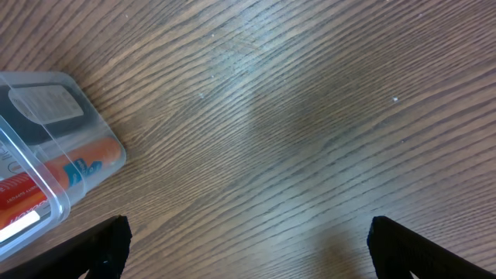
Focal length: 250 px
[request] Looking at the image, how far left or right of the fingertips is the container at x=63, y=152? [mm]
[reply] Measured left/right from the fingertips, the container at x=63, y=152 sits 142 mm left.
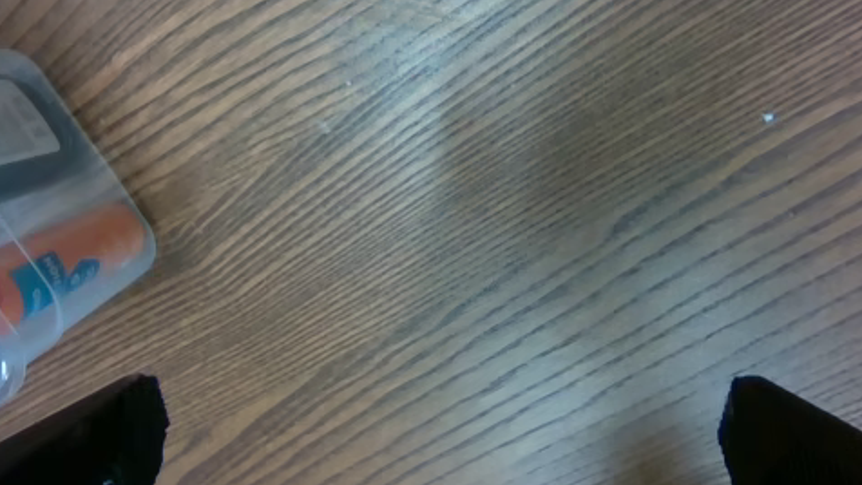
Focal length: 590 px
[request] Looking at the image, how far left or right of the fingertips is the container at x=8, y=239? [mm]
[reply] Measured left/right from the fingertips, the container at x=8, y=239 sits 148 mm left.
